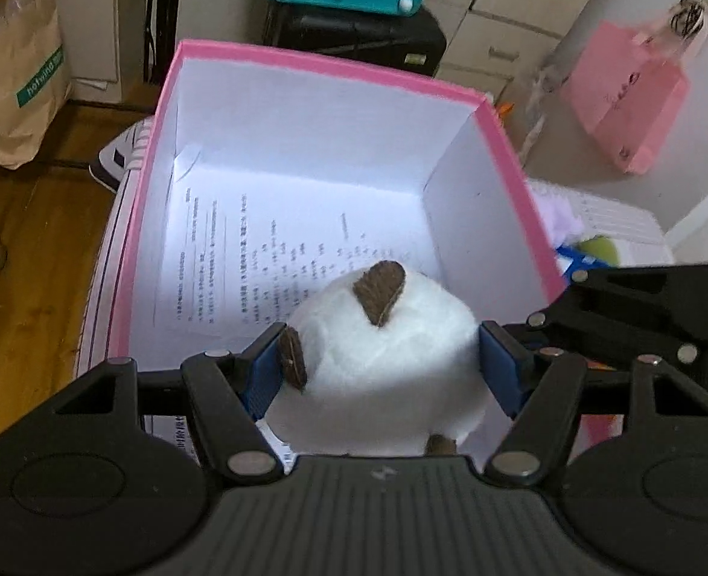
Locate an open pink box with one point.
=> column 315, row 63
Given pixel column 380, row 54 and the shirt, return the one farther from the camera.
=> I can't see the shirt here.
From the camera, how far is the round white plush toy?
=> 13.1 cm
